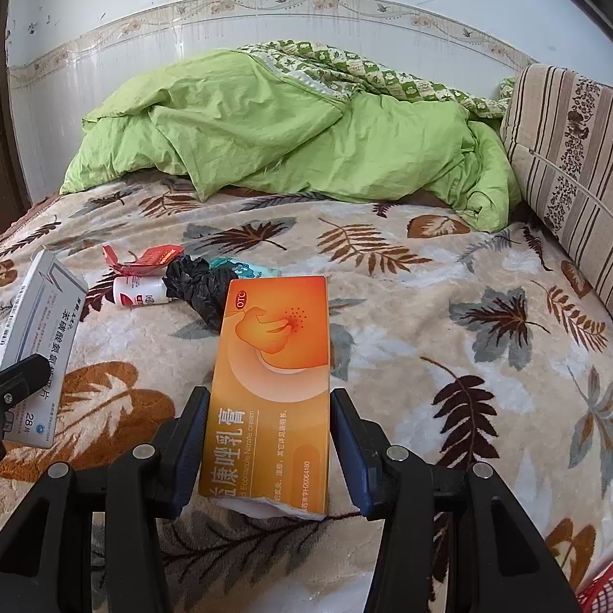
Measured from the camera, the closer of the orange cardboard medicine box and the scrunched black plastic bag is the orange cardboard medicine box.
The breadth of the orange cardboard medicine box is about 44mm.
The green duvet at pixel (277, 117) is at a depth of 487mm.
